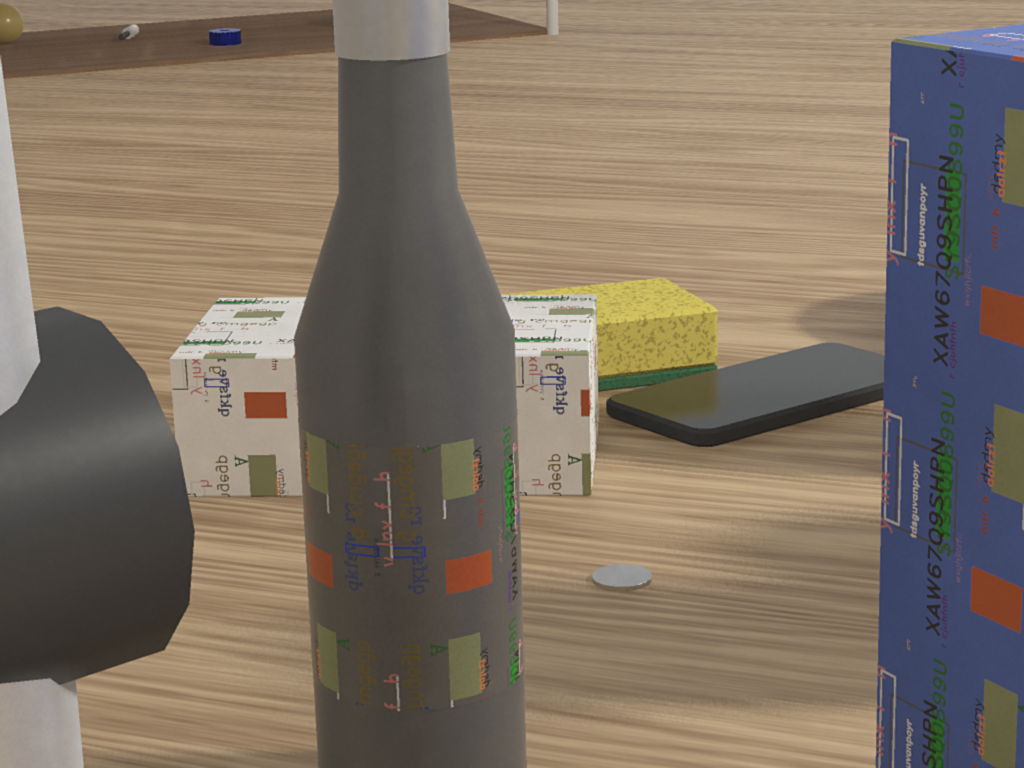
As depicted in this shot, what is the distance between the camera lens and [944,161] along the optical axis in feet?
1.604

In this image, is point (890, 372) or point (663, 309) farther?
point (663, 309)

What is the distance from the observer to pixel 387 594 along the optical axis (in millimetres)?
582

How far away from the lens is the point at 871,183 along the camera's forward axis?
1.476 m

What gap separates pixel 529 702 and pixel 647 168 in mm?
902

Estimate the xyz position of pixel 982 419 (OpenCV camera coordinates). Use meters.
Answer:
(0.106, 0.008, 0.492)

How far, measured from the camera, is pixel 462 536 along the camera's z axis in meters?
0.580

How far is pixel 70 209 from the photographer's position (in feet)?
4.806

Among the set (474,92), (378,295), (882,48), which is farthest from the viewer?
(882,48)

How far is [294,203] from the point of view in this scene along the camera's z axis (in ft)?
4.802

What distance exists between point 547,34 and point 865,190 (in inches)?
34.95

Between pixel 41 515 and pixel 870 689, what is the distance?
357 millimetres

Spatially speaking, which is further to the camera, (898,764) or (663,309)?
(663,309)

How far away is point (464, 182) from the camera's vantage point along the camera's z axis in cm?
151.8

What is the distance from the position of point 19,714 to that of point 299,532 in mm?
425

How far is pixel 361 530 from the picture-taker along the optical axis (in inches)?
22.78

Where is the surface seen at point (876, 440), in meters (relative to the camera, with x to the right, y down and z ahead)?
(0.157, 0.024, 0.936)
